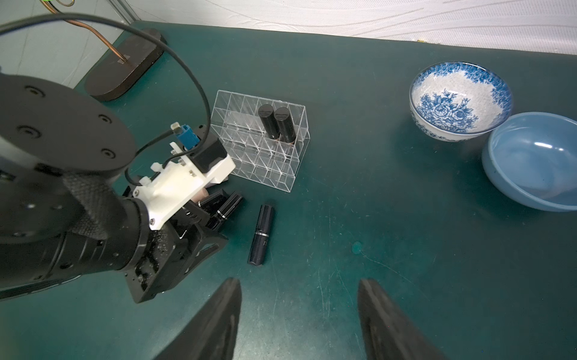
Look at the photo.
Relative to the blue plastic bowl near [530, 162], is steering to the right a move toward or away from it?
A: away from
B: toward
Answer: B
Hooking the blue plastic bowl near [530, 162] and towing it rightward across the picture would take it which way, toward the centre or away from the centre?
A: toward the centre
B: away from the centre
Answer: B
